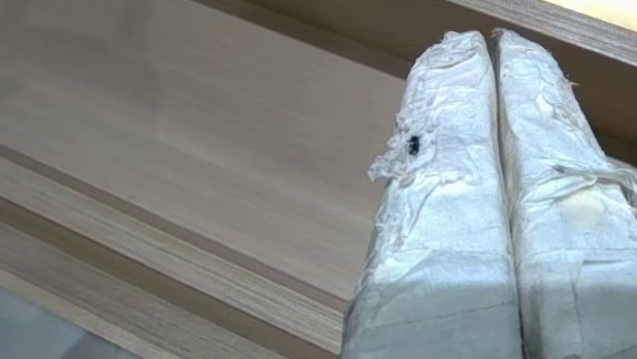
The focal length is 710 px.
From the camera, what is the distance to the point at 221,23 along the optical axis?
512 millimetres

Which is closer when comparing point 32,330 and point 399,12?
point 399,12

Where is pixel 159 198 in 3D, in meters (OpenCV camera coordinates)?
(-0.102, 0.011, 0.497)

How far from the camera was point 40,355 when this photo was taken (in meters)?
0.502

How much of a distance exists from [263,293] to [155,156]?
191 millimetres

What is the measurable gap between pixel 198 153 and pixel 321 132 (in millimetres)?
83

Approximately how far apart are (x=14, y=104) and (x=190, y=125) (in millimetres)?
129

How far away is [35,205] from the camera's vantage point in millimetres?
374

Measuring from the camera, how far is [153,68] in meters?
0.516

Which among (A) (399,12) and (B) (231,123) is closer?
(A) (399,12)

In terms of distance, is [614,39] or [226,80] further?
[226,80]

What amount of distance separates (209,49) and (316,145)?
0.346 feet

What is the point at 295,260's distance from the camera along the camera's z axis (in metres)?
0.468

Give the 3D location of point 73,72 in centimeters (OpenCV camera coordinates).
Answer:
(-17.0, -7.6, 52.8)

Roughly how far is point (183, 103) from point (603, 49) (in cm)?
28.8

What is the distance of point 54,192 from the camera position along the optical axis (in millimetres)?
383

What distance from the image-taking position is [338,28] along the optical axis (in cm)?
47.9

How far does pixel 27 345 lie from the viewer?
50.6cm

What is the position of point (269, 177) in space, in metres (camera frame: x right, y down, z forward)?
(-0.031, -0.002, 0.483)

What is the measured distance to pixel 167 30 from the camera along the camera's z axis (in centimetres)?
52.0

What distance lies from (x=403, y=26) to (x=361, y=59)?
0.069 meters
